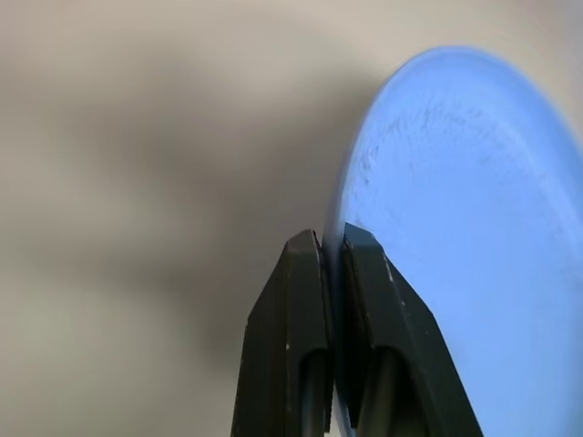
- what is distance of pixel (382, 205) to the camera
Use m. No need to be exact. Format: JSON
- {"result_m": 0.12}
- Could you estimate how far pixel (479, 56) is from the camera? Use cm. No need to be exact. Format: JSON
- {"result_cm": 16}
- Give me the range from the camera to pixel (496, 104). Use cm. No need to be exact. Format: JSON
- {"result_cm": 17}
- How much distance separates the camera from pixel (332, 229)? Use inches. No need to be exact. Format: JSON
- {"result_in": 3}
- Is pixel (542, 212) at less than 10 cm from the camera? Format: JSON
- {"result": false}
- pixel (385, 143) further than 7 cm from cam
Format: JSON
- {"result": true}
